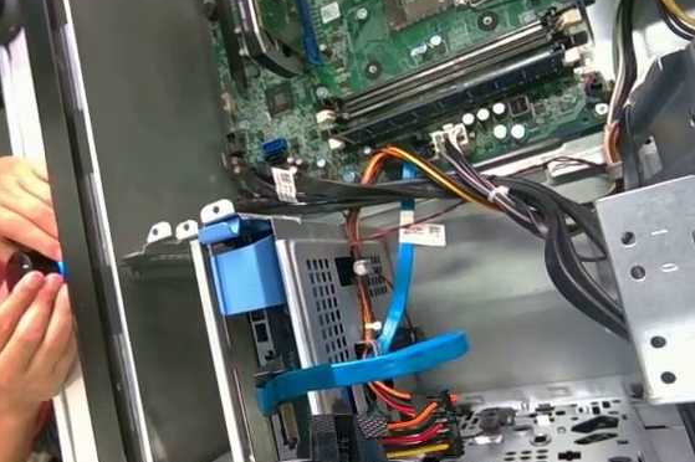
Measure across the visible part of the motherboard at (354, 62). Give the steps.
Real size ≈ 25.5 cm
Opposite edges: (218, 62), (586, 62)
Apparent size = 586 − 218 = 368 px
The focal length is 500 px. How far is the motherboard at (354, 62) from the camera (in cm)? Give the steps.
Depth = focal length × real size ÷ apparent size = 500 × 25.5 ÷ 368 = 34.6 cm
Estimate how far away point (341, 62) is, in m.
0.336
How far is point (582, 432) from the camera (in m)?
0.237
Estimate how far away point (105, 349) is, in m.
0.220
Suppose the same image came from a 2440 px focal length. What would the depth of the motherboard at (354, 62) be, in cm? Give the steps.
Depth = focal length × real size ÷ apparent size = 2440 × 25.5 ÷ 368 = 169.1 cm
